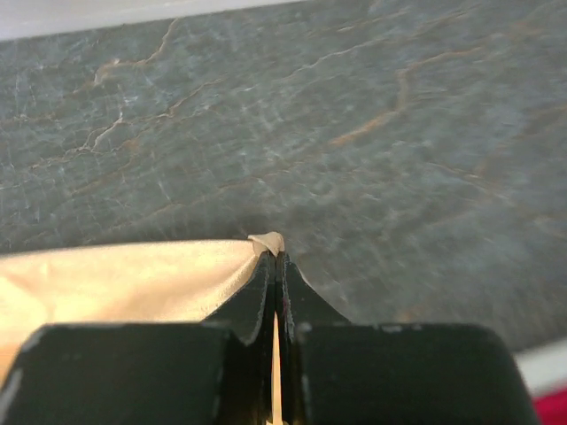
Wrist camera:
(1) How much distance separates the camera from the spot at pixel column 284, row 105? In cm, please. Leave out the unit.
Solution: 33.3
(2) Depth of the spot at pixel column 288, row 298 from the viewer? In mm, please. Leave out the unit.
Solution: 94
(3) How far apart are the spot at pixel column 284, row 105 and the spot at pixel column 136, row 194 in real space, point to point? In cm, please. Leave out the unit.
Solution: 16.0
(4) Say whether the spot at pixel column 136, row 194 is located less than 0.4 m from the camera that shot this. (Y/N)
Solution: Y
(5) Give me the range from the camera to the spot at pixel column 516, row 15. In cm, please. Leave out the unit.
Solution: 36.6
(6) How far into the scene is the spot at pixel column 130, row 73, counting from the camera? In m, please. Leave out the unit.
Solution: 0.340
